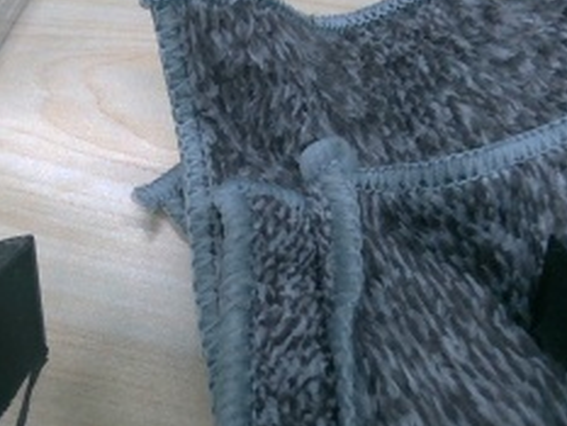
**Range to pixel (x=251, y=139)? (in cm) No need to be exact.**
11

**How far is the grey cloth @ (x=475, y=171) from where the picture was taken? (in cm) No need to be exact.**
11

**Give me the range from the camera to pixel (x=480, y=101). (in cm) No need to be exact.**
13

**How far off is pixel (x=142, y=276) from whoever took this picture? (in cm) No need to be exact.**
11

